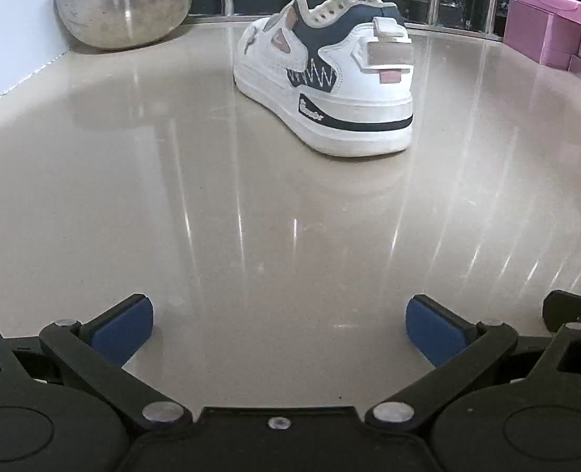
Would you say the white sneaker located at 332,79 is behind the steel bowl located at 124,11, depth-wise, from the camera's view? -> No.
Would you say the glossy beige tabletop located at 216,237 is behind the spot at pixel 114,69, depth-wise, from the camera's view? -> No.
Would you say the spot at pixel 303,342 is behind the spot at pixel 343,105, depth-wise, from the camera's view? -> No.
Would you say the spot at pixel 463,115 is behind the spot at pixel 352,354, depth-wise, from the camera's view? -> Yes.
Would you say the spot at pixel 240,365 is behind the spot at pixel 328,237, depth-wise, from the camera's view? -> No.
distance from the glossy beige tabletop located at 216,237 to the steel bowl located at 124,11? -> About 409 millimetres.
